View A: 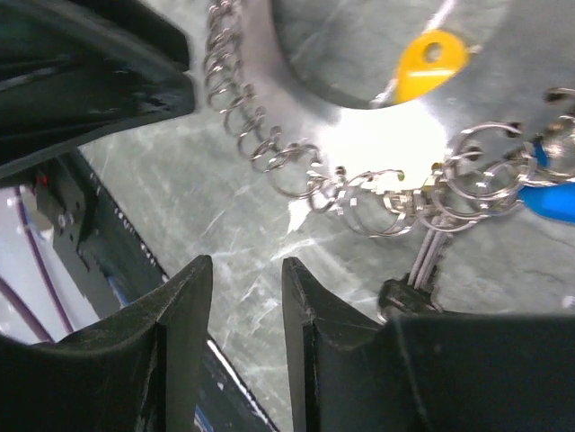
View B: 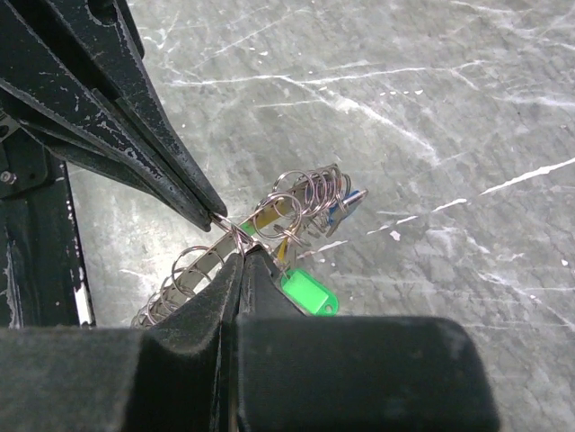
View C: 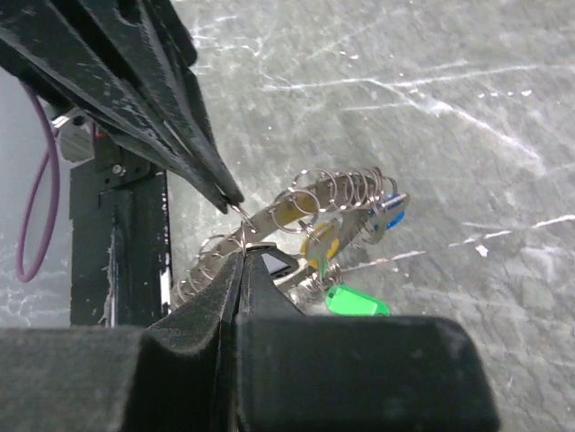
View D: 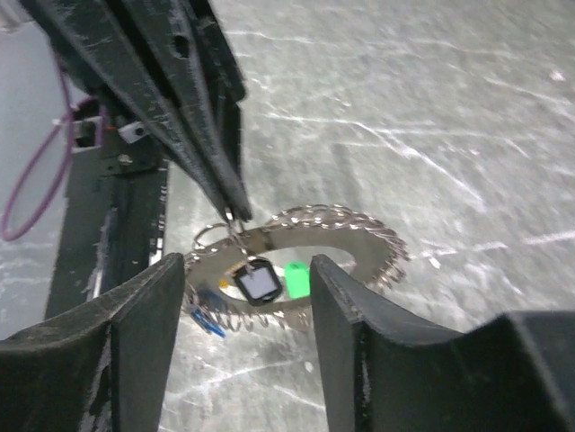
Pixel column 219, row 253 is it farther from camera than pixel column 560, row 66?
Nope
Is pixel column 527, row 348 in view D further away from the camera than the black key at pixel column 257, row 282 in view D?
Nope
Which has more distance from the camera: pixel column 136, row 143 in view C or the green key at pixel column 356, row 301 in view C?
The green key at pixel column 356, row 301 in view C
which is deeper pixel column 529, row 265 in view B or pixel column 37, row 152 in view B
Pixel column 37, row 152 in view B
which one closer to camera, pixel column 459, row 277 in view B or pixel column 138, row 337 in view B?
Pixel column 138, row 337 in view B
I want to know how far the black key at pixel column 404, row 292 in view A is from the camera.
14.8 centimetres
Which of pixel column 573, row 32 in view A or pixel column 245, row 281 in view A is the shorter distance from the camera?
Pixel column 573, row 32 in view A
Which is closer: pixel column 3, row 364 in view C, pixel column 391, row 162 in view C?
Pixel column 3, row 364 in view C
